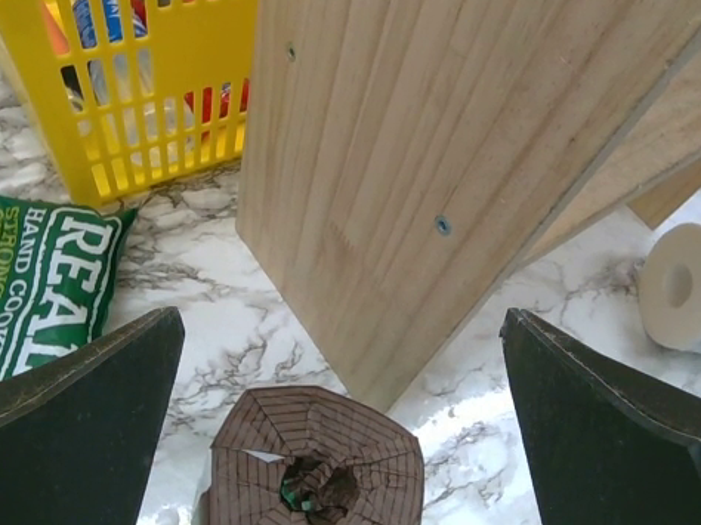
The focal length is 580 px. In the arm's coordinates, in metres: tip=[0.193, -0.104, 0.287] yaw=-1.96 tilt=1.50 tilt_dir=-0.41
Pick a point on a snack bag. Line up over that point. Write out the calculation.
Snack bag: pixel (0, 281)
Spot straight below the gripper: (273, 485)
Offset right in the picture ≈ -0.186 m
Offset up in the picture ≈ 0.134 m
Picture right, in the arm's axes = (cos(yaw), sin(yaw)) = (cos(-1.96), sin(-1.96)) = (-0.379, -0.925)
Picture up, in the arm's axes = (-sin(yaw), cos(yaw)) = (0.925, -0.379)
Move = offset right × picture right + offset up × picture up = -0.186 × (-0.379, -0.925) + 0.134 × (0.925, -0.379) = (0.194, 0.121) m
New position = tip + move = (0.193, -0.104) + (0.194, 0.121) = (0.387, 0.017) m
Length of the move = √(0.194² + 0.121²) = 0.229 m
Lined up before moving (within 0.02 m)? 0.229 ≥ 0.02, so no
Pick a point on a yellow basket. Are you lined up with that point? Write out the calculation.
Yellow basket: pixel (139, 110)
Spot straight below the gripper: (273, 485)
Offset right in the picture ≈ -0.113 m
Offset up in the picture ≈ 0.235 m
Picture right, in the arm's axes = (cos(yaw), sin(yaw)) = (cos(-1.96), sin(-1.96)) = (-0.379, -0.925)
Picture up, in the arm's axes = (-sin(yaw), cos(yaw)) = (0.925, -0.379)
Move = offset right × picture right + offset up × picture up = -0.113 × (-0.379, -0.925) + 0.235 × (0.925, -0.379) = (0.260, 0.015) m
New position = tip + move = (0.193, -0.104) + (0.260, 0.015) = (0.453, -0.089) m
Length of the move = √(0.260² + 0.015²) = 0.260 m
Lined up (within 0.02 m)? 0.260 ≥ 0.02, so no
